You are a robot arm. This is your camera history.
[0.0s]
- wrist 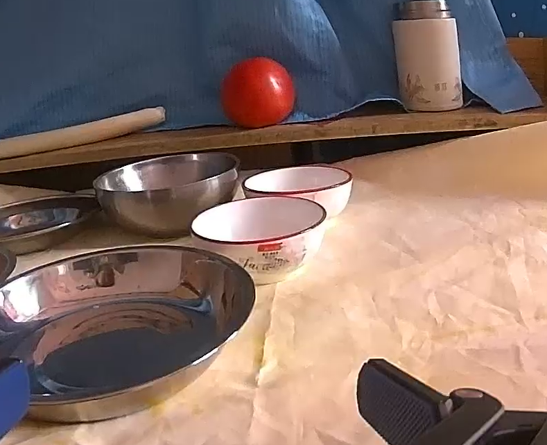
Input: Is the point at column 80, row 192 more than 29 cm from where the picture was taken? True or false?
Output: True.
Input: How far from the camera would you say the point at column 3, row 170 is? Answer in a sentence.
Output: Judging by eye, the point at column 3, row 170 is 50.5 cm from the camera.
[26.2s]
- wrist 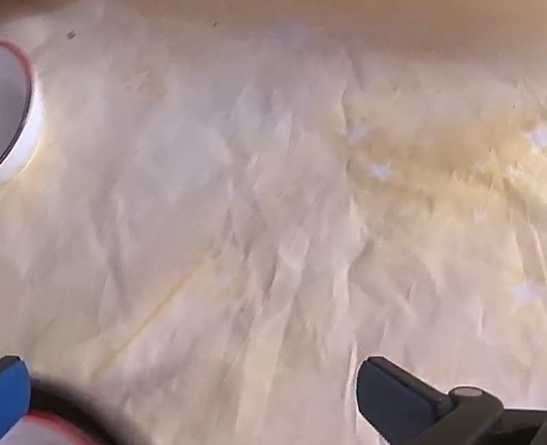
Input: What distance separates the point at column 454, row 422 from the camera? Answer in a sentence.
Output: From where the picture was taken, the point at column 454, row 422 is about 8.2 cm away.
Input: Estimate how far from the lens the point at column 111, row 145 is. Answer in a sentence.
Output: Measured from the camera, the point at column 111, row 145 is 24.2 cm away.
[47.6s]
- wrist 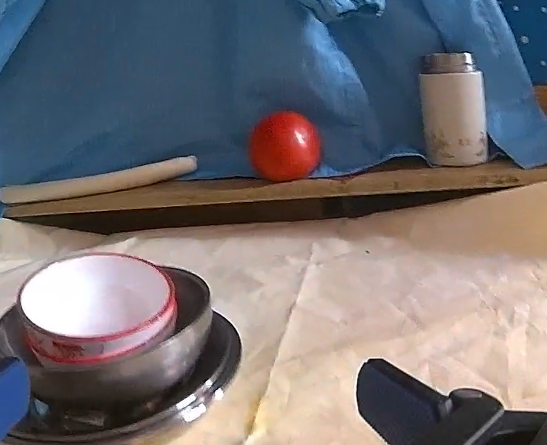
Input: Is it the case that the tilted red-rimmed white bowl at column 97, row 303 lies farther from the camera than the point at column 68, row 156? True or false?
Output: False.
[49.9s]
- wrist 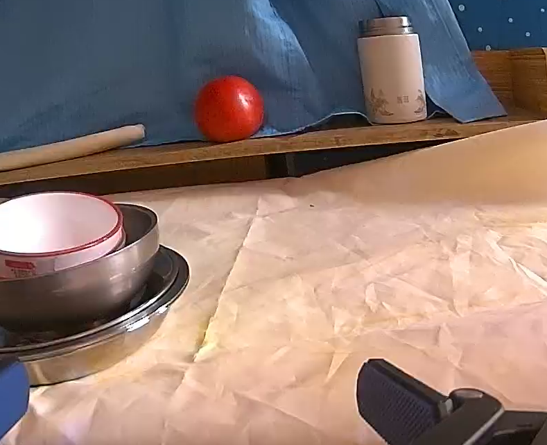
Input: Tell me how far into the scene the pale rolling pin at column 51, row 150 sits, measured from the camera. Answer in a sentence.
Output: The pale rolling pin at column 51, row 150 appears at a camera distance of 53.7 cm.
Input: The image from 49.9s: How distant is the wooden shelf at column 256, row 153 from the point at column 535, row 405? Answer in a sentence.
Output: In the real scene, the point at column 535, row 405 and the wooden shelf at column 256, row 153 are separated by 38.0 cm, point to point.
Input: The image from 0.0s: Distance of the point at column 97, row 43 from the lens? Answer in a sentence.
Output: The point at column 97, row 43 has a depth from the camera of 51.8 cm.
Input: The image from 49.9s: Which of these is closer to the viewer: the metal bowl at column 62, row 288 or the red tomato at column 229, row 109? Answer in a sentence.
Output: Of the metal bowl at column 62, row 288 and the red tomato at column 229, row 109, the lower depth value goes to the metal bowl.
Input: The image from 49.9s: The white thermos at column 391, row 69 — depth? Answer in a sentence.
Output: The scene depth at the white thermos at column 391, row 69 is 49.6 cm.
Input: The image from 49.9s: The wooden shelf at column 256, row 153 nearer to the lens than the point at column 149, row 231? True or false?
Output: False.
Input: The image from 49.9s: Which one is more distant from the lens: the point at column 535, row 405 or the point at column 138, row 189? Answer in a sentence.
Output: Ranking the point at column 535, row 405 and the point at column 138, row 189 by depth, the farther comes out as the point at column 138, row 189.
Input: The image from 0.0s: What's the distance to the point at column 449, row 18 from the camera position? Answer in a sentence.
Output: The point at column 449, row 18 has a depth from the camera of 45.9 cm.
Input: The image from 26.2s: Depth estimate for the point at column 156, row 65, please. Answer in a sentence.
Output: The point at column 156, row 65 lies at roughly 24.9 cm from the camera.
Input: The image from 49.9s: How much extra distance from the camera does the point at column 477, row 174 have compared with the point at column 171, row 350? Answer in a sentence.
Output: Depth-wise, the point at column 477, row 174 exceeds the point at column 171, row 350 by 20.6 cm.
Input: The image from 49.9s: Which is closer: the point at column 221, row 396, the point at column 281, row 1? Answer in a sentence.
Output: Of the point at column 221, row 396 and the point at column 281, row 1, the lower depth value goes to the point at column 221, row 396.
